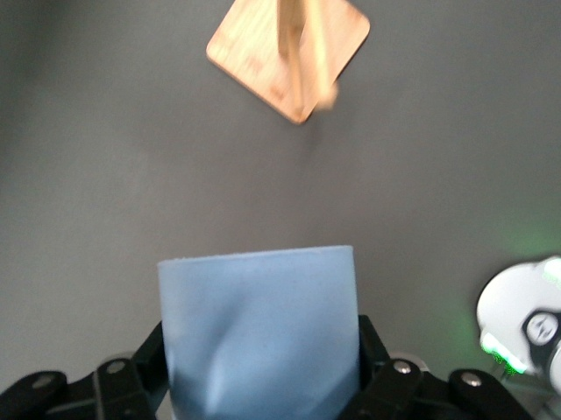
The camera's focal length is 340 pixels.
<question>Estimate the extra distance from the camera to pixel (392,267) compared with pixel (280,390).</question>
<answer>Approximately 43.1cm.</answer>
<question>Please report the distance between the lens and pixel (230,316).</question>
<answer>Pixel (230,316) sits about 11.6cm away.</answer>
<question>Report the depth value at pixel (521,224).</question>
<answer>It's roughly 52.8cm from the lens.</answer>
